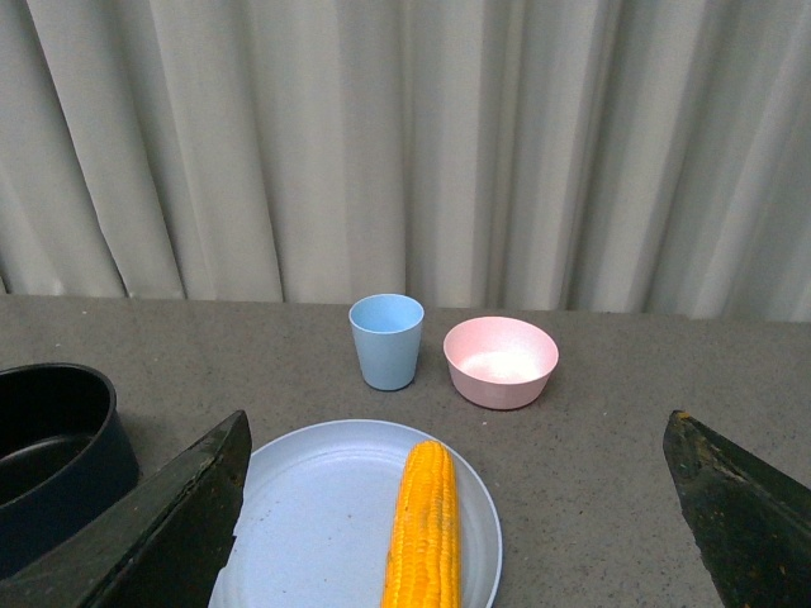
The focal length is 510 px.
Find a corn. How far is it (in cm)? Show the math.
Location: (423, 530)
Edges: (394, 523), (460, 523)
Size in pixels = 460 - 394 = 66 px
Actual size ≈ 4.6 cm
Distance = focal length · actual size / size in pixels = 510 · 4.6 / 66 = 35.5 cm
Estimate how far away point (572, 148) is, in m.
0.592
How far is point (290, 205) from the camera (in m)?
0.658
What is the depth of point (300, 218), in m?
0.664
